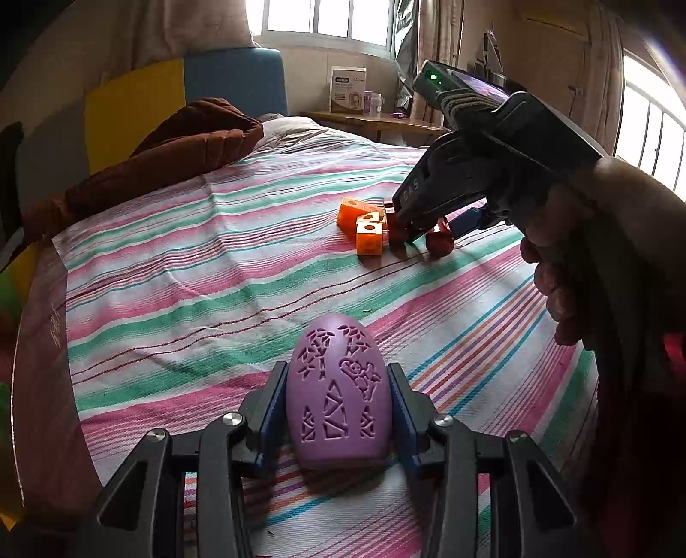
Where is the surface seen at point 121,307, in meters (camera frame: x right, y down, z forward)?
(-0.154, 0.005, 0.142)

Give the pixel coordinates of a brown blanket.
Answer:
(172, 150)

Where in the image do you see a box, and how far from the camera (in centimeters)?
(347, 88), 87.9 centimeters

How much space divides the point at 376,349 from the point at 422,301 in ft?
0.23

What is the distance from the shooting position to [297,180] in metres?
0.32

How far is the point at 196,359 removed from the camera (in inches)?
4.84

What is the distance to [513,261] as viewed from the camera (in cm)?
21.5

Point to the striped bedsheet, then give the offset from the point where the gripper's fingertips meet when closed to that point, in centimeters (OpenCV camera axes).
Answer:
(193, 279), offset (-10.4, -4.9, 4.0)

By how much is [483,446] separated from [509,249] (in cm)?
23.5

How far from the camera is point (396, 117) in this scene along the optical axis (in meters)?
0.98

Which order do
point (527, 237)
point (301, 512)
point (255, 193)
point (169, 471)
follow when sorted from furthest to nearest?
point (255, 193) → point (527, 237) → point (301, 512) → point (169, 471)

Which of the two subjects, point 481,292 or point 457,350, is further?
point 481,292

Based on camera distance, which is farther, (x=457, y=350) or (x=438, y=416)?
(x=457, y=350)

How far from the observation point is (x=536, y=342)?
142mm

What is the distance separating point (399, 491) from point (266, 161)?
1.455 ft

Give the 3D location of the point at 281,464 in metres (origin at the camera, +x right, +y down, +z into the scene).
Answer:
(-0.022, 0.066, 0.090)

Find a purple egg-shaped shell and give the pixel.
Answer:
[339, 399]

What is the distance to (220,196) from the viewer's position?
0.27m

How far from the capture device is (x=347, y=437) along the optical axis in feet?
0.27

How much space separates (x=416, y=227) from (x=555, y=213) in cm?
12.2

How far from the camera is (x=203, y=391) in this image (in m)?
0.11
